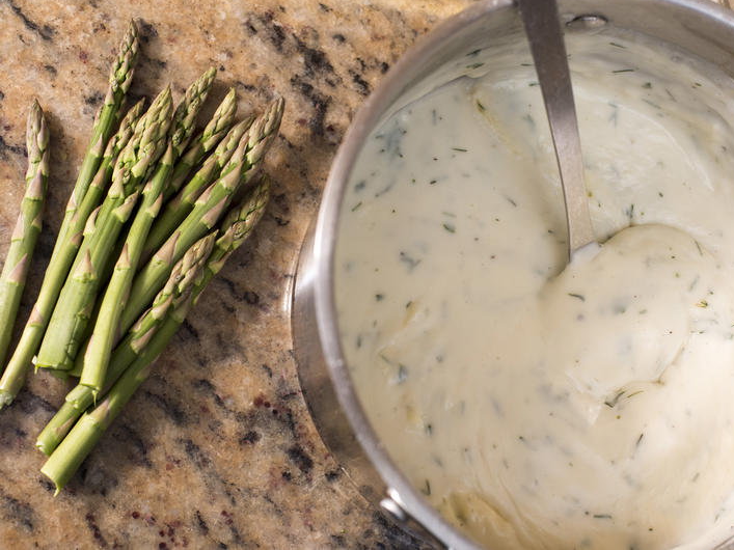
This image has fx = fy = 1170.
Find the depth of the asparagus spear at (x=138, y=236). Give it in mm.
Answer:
Roughly 468 mm from the viewpoint.
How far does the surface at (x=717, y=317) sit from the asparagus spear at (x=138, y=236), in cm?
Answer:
It's about 24 cm.
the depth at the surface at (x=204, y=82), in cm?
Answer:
It's roughly 48 cm from the lens.
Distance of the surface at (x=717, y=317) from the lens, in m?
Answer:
Roughly 0.49 m from the viewpoint.
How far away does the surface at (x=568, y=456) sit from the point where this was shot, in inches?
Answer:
I'd say 19 in.
